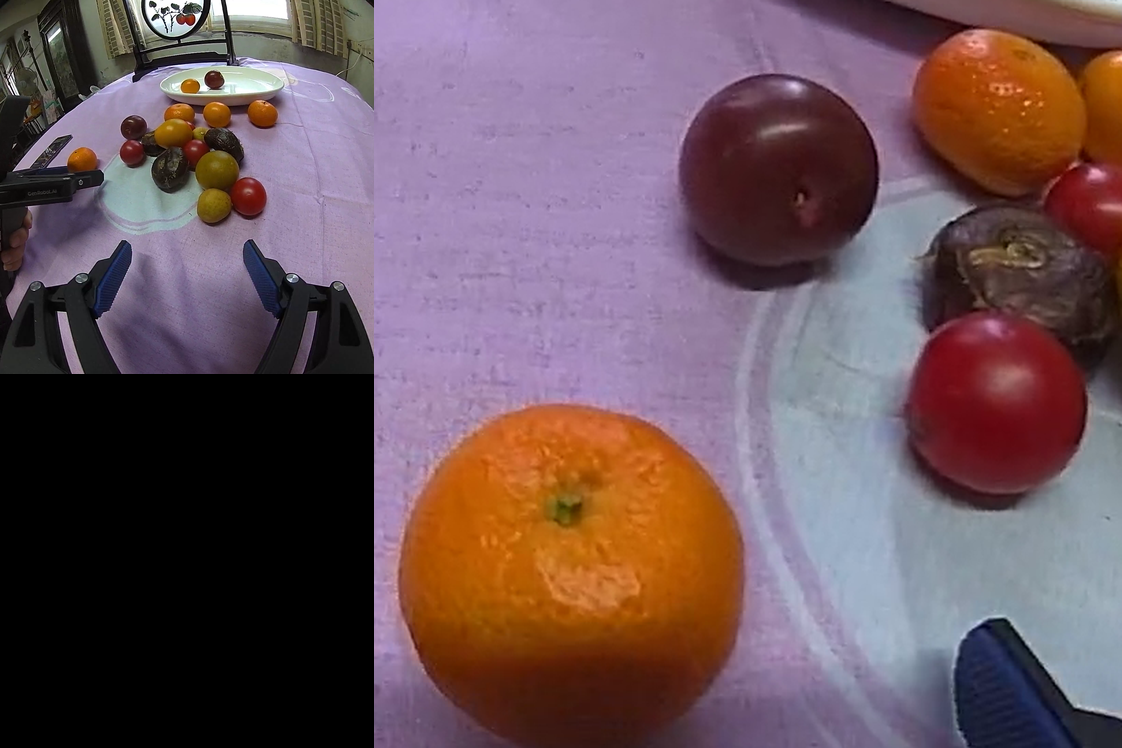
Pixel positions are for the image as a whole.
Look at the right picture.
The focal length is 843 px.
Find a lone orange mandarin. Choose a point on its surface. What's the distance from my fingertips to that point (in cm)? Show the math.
Where the fingertips would meet: at (631, 624), depth ≈ 13.1 cm
Lone orange mandarin: at (570, 571), depth ≈ 9.2 cm
Forward = object depth - fingertip depth = 9.2 - 13.1 = -3.9 cm
Right of the fingertips ≈ -0.7 cm
Down from the fingertips ≈ -1.6 cm
Straight-line distance = √(forward² + right² + down²) = √((-3.9)² + (-0.7)² + (-1.6)²) = 4.3 cm
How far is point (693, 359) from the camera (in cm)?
15.4
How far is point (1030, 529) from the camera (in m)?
0.140
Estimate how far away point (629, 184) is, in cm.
17.7
